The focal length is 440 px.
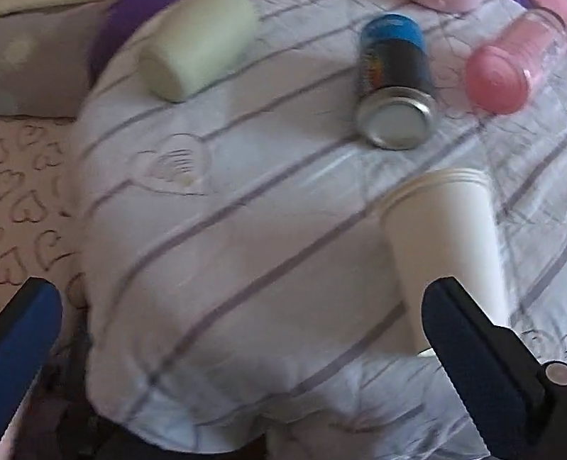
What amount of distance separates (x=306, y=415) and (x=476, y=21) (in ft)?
1.490

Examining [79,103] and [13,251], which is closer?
[13,251]

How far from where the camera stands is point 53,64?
90.3cm

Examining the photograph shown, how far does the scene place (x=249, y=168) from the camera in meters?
0.321

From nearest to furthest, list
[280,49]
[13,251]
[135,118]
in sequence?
[135,118], [280,49], [13,251]

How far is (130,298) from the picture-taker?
0.935 feet

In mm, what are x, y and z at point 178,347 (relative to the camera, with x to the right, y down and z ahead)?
(-67, 79, 276)

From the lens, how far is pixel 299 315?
26.1 cm

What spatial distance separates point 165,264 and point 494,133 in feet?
0.933

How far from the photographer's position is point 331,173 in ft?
1.046

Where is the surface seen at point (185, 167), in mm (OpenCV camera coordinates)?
(-73, -46, 320)

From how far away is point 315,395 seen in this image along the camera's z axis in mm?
250

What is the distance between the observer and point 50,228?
2.612 ft

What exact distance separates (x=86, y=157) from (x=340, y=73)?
24.0cm

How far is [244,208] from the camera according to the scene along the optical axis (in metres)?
0.302

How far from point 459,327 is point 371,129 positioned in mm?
240

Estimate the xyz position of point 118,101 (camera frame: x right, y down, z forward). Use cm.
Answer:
(-15.1, -11.5, 36.7)

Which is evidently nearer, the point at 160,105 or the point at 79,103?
the point at 160,105

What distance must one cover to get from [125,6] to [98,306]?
27.04 inches

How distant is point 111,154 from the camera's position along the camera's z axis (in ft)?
1.080

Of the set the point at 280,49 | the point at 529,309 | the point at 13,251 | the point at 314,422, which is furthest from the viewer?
the point at 13,251

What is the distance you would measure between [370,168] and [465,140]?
9.1cm

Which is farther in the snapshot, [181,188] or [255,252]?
[181,188]
